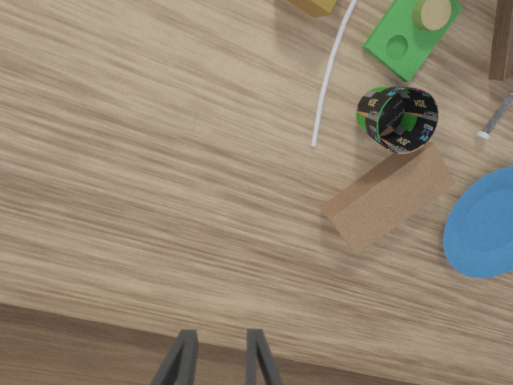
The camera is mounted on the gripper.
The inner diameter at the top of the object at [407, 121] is 6.5cm.
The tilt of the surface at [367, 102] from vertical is 6 degrees.
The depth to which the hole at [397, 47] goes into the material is 0.6cm.
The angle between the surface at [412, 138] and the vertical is 4 degrees.
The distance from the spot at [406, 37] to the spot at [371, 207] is 19.2cm.
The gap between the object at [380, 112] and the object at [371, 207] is 2.5cm.
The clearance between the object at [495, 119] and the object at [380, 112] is 10.5cm.
